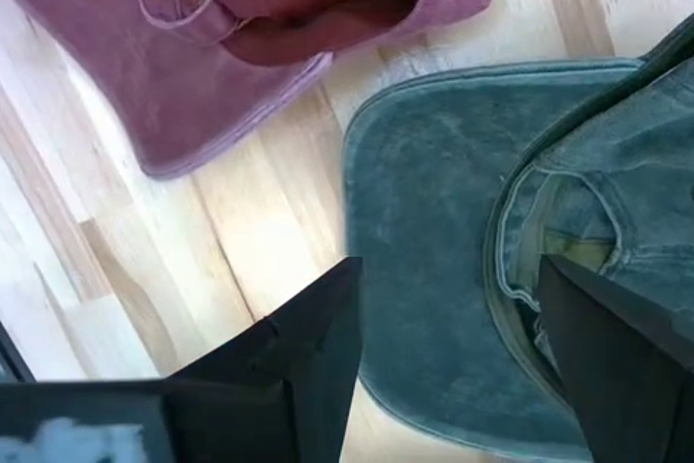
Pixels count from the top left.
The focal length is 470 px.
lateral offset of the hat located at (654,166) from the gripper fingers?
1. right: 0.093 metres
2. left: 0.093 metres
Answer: 1
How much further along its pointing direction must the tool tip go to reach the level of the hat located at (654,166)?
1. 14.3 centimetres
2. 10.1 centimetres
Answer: 2
